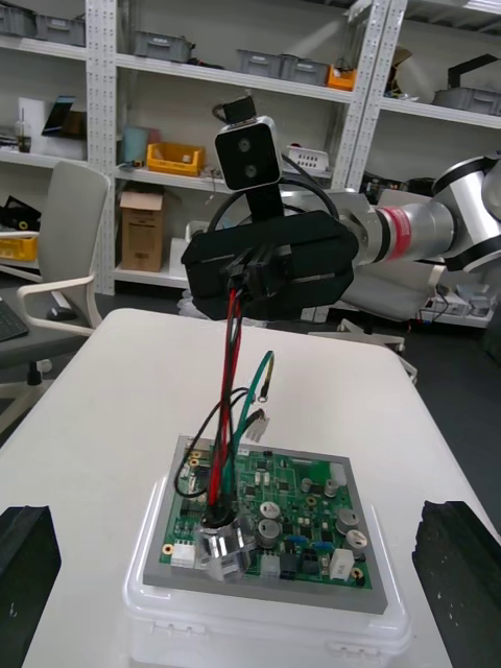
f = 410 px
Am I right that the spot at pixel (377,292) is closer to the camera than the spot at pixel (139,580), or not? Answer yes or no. No.
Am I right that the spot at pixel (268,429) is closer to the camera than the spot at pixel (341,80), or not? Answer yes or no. Yes.
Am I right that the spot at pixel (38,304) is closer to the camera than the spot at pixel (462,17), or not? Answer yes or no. Yes.
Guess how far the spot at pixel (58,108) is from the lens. ~2.5 m.
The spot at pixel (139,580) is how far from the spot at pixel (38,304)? ~1.4 m.
